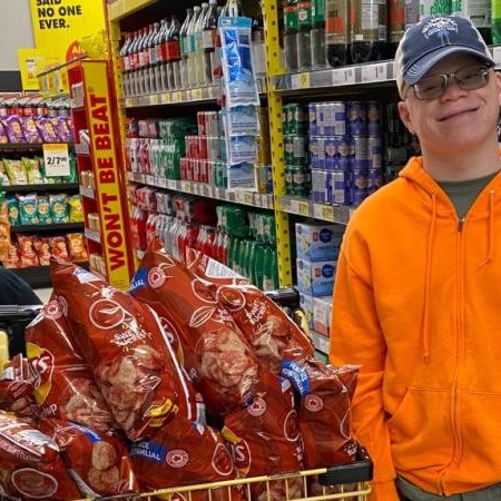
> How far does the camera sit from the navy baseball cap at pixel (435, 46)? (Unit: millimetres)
1835
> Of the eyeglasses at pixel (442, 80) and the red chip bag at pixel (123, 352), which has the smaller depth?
red chip bag
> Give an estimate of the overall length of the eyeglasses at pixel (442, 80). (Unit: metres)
0.171
